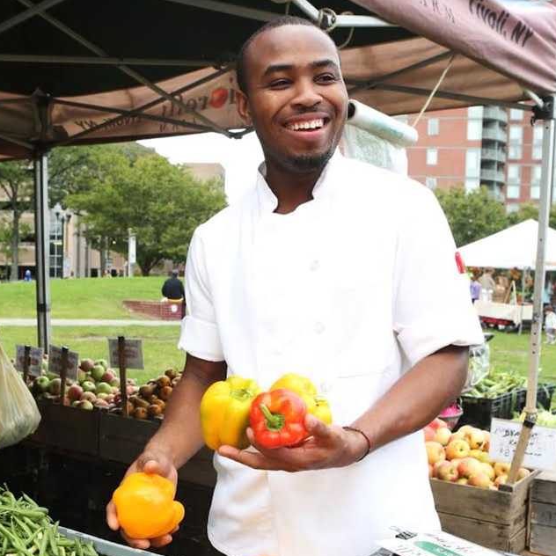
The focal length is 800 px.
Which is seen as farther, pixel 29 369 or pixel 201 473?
pixel 29 369

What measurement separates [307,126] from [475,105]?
364 cm

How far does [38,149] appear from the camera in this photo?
264 inches

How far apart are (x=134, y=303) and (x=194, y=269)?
84.3ft

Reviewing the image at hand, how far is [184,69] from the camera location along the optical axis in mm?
5690

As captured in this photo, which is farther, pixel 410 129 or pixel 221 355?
pixel 410 129

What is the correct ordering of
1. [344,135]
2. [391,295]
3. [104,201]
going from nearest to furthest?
[391,295], [344,135], [104,201]

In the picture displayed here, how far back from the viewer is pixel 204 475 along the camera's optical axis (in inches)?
180

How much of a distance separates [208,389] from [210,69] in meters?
4.06

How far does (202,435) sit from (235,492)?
0.16 m

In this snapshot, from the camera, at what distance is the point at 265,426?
157cm

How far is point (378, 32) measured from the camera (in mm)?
4771

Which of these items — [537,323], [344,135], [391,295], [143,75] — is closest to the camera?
[391,295]

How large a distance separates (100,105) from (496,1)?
11.9 ft

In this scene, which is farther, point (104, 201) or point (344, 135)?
point (104, 201)

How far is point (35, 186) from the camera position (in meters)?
6.75

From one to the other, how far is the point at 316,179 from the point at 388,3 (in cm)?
121

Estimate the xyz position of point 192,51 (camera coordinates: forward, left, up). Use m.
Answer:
(5.32, 0.57, 1.52)

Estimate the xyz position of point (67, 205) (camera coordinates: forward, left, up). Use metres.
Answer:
(47.66, 12.65, 4.36)

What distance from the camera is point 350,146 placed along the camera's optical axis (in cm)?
331

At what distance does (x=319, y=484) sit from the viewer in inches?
73.7

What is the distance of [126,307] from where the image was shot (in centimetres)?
2764

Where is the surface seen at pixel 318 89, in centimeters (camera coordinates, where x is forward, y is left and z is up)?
(181, -9, 43)
